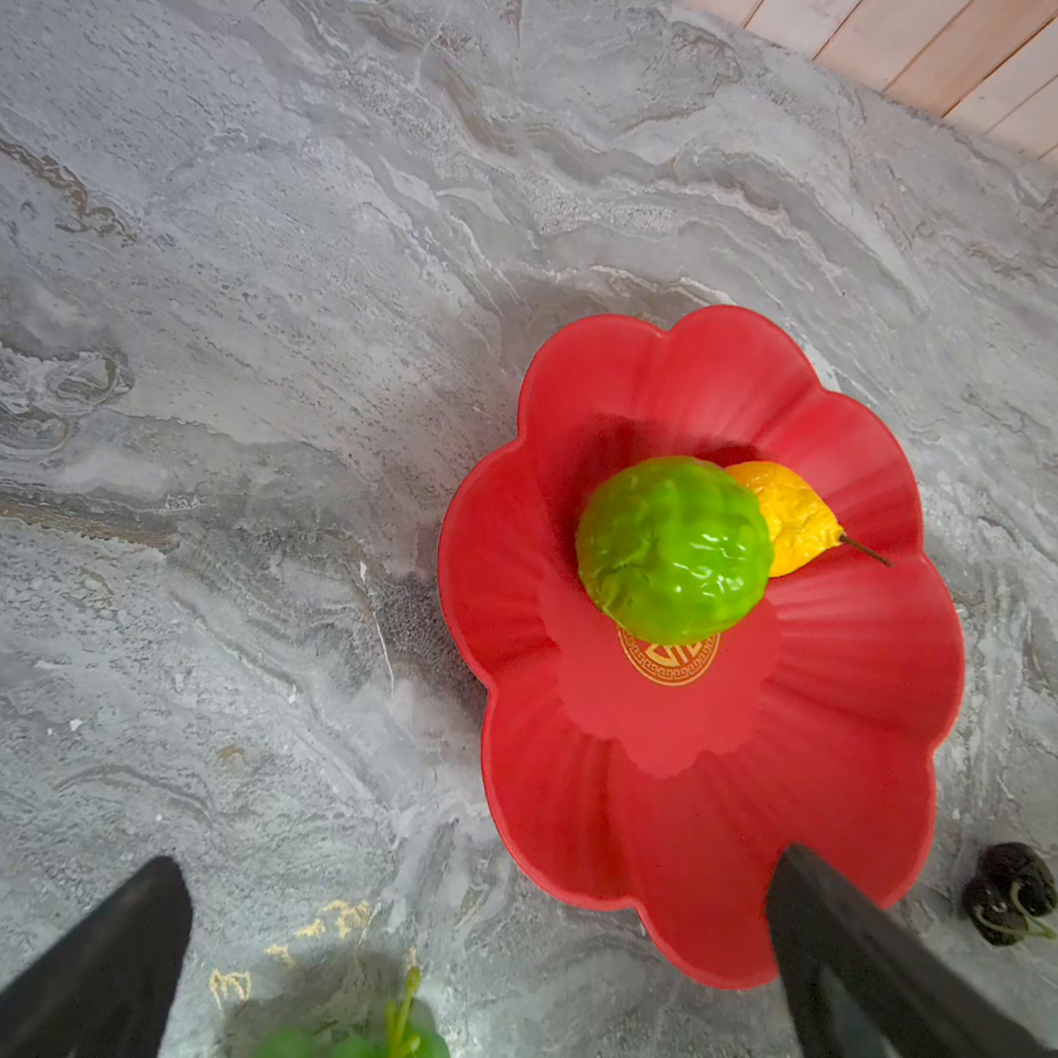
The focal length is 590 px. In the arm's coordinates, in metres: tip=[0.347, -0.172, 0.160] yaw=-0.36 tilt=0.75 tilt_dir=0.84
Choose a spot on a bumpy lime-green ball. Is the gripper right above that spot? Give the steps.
Bumpy lime-green ball: pixel (673, 549)
Where the gripper would land: (348, 774)
Offset right in the picture ≈ 0.106 m
Offset up in the picture ≈ 0.075 m
Picture right, in the arm's axes = (cos(yaw), sin(yaw)) = (cos(-0.36), sin(-0.36)) = (0.936, -0.352)
Picture up, in the arm's axes = (-sin(yaw), cos(yaw)) = (0.352, 0.936)
Move = offset right × picture right + offset up × picture up = 0.106 × (0.936, -0.352) + 0.075 × (0.352, 0.936) = (0.126, 0.033) m
Goal = tip + move = (0.347, -0.172) + (0.126, 0.033) = (0.473, -0.139) m
Distance to move = √(0.126² + 0.033²) = 0.130 m
Lined up (within 0.02 m)? 0.130 ≥ 0.02, so no
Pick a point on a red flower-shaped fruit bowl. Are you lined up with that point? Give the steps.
Red flower-shaped fruit bowl: pixel (702, 871)
Where the gripper would land: (348, 774)
Offset right in the picture ≈ 0.143 m
Offset up in the picture ≈ -0.040 m
Picture right, in the arm's axes = (cos(yaw), sin(yaw)) = (cos(-0.36), sin(-0.36)) = (0.936, -0.352)
Picture up, in the arm's axes = (-sin(yaw), cos(yaw)) = (0.352, 0.936)
Move = offset right × picture right + offset up × picture up = 0.143 × (0.936, -0.352) + (-0.040) × (0.352, 0.936) = (0.120, -0.088) m
Goal = tip + move = (0.347, -0.172) + (0.120, -0.088) = (0.467, -0.260) m
Distance to move = √(0.120² + (-0.088)²) = 0.149 m
Lined up (within 0.02 m)? 0.149 ≥ 0.02, so no
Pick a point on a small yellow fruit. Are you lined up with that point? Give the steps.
Small yellow fruit: pixel (792, 512)
Where the gripper would land: (348, 774)
Offset right in the picture ≈ 0.178 m
Offset up in the picture ≈ 0.098 m
Picture right, in the arm's axes = (cos(yaw), sin(yaw)) = (cos(-0.36), sin(-0.36)) = (0.936, -0.352)
Picture up, in the arm's axes = (-sin(yaw), cos(yaw)) = (0.352, 0.936)
Move = offset right × picture right + offset up × picture up = 0.178 × (0.936, -0.352) + 0.098 × (0.352, 0.936) = (0.201, 0.029) m
Goal = tip + move = (0.347, -0.172) + (0.201, 0.029) = (0.548, -0.143) m
Distance to move = √(0.201² + 0.029²) = 0.203 m
Lined up (within 0.02 m)? 0.203 ≥ 0.02, so no
